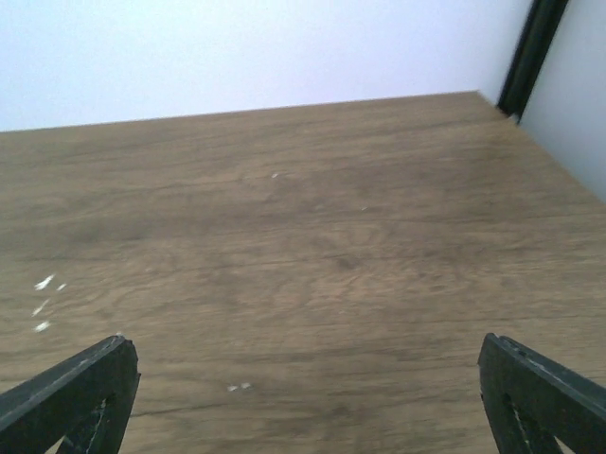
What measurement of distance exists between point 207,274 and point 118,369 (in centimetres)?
21.1

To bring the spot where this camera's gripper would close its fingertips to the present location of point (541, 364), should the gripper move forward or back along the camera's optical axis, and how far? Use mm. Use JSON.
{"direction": "back", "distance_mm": 20}

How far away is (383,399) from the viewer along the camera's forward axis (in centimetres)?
21.8

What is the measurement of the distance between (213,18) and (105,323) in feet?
1.20

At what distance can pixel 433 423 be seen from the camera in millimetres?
208

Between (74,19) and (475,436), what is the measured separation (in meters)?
0.55

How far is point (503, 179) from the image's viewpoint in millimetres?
375

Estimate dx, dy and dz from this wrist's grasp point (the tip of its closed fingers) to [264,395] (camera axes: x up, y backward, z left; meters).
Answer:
(-0.068, -0.128, 0.024)

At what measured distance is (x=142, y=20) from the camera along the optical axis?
0.43 metres

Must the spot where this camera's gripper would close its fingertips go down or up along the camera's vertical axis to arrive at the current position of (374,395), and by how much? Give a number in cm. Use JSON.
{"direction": "down", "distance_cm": 6.7}

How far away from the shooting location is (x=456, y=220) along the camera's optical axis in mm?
332

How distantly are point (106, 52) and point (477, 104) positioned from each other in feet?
1.60

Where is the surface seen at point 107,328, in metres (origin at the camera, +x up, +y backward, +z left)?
(-0.073, -0.262, 0.139)

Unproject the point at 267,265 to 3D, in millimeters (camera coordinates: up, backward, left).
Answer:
(-31, -302, 27)

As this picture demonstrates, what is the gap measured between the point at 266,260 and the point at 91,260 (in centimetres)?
15.1

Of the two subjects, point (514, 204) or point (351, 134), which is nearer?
point (514, 204)

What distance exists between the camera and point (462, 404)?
0.703ft

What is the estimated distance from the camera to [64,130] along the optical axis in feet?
1.64

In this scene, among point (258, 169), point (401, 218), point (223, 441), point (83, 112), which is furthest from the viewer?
point (83, 112)

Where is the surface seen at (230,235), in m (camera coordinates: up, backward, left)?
(-0.008, -0.329, 0.063)

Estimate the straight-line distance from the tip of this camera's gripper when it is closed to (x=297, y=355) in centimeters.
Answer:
15.5

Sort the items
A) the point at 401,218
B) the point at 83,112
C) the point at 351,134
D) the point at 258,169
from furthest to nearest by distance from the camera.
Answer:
the point at 83,112 > the point at 351,134 > the point at 258,169 > the point at 401,218

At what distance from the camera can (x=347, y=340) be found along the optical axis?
0.815 ft

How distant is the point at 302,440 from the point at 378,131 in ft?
1.18

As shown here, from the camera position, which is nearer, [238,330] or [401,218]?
[238,330]

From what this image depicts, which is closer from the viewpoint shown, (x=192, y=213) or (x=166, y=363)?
(x=166, y=363)

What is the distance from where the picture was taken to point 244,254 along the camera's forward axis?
1.020 feet
